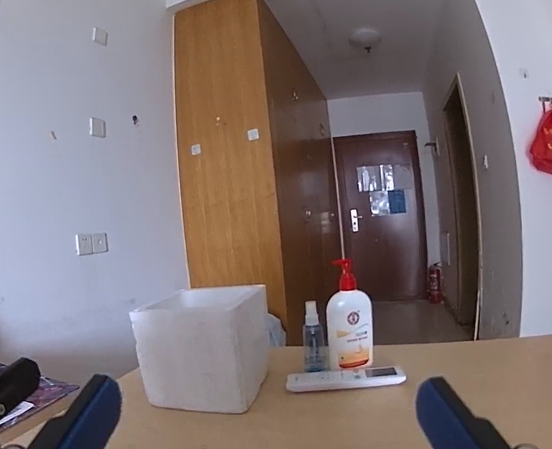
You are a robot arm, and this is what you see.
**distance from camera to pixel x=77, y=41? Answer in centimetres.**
About 129.3 cm.

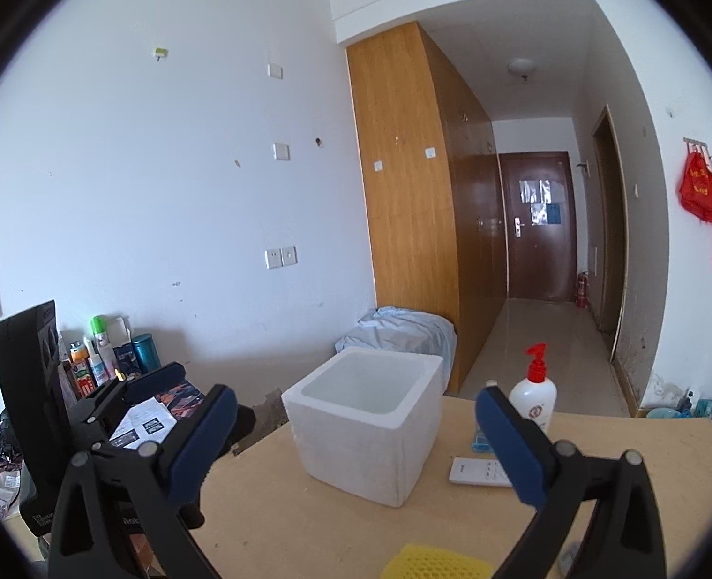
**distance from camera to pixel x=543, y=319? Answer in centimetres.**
About 275.3 cm.

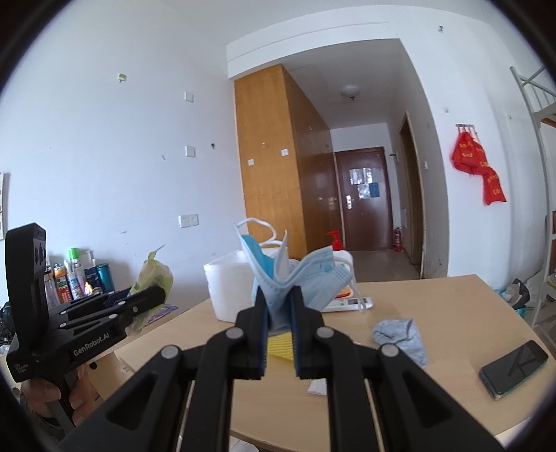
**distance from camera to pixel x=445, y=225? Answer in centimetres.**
About 136.2 cm.

